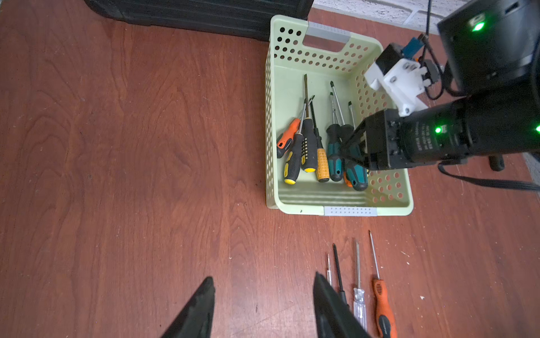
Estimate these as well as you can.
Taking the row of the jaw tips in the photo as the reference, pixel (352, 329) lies below it.
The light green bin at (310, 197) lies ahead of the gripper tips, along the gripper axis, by 213 mm.
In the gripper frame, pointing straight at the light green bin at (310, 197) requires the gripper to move down.
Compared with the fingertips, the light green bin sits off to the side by 76 mm right.
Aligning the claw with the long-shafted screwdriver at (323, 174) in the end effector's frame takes 99 mm right and 65 mm down.
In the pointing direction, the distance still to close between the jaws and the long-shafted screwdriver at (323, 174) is 229 mm.
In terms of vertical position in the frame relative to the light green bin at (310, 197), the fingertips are further down.
